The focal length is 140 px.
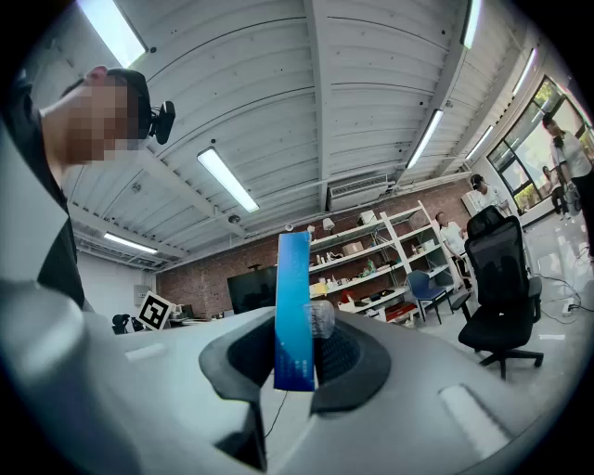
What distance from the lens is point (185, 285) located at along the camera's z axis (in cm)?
313.1

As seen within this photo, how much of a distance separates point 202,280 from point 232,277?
1360 millimetres

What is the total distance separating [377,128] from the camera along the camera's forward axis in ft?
5.318

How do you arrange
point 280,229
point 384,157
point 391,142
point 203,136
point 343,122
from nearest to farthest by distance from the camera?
point 203,136
point 343,122
point 391,142
point 384,157
point 280,229

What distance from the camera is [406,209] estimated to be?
3004 mm

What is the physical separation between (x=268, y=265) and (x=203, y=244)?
6.465 ft

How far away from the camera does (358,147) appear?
1950mm

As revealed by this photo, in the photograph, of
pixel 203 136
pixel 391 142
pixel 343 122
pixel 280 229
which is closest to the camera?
pixel 203 136

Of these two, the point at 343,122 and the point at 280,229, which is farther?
the point at 280,229

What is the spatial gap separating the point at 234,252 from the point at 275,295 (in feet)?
5.292

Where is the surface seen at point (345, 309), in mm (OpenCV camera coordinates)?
(742, 1095, 1926)

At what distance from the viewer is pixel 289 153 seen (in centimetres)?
178.2

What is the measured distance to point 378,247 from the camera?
2.193m

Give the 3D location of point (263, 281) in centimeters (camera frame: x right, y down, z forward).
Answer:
(-60.7, 79.4, 241.5)

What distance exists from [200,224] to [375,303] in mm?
3381

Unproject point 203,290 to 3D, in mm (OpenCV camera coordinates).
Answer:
(-2346, 1346, 3019)

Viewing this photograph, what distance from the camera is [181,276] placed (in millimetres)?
3226

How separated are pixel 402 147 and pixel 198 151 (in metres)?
3.362

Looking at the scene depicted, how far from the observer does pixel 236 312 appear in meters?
2.296

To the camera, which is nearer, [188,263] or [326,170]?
[326,170]

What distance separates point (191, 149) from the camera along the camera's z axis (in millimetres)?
1262

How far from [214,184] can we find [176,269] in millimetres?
3237

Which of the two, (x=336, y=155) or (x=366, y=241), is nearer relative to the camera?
(x=336, y=155)
